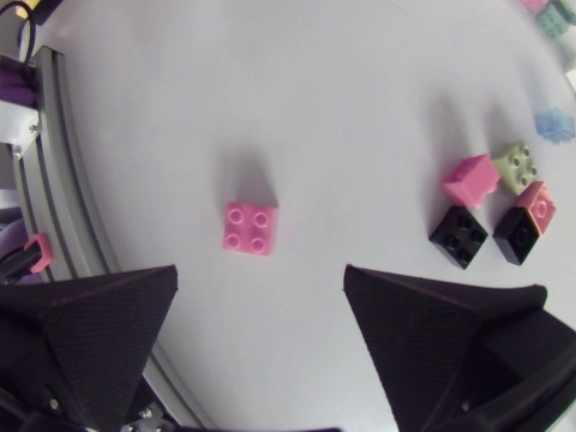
* **the red brick located at (251,226) grip opening:** 0.032 m
* **depth at the red brick located at (251,226):** 0.170 m
